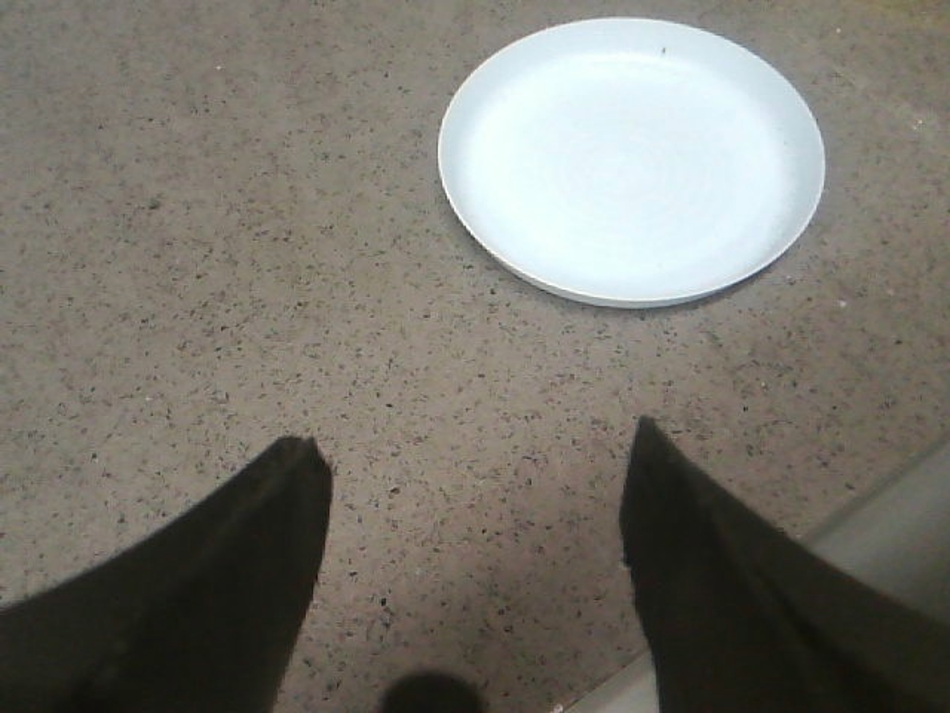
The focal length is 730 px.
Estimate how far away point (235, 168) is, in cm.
38.7
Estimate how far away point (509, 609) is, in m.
0.266
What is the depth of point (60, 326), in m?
0.341
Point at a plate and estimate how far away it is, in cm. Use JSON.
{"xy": [631, 156], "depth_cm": 37.1}
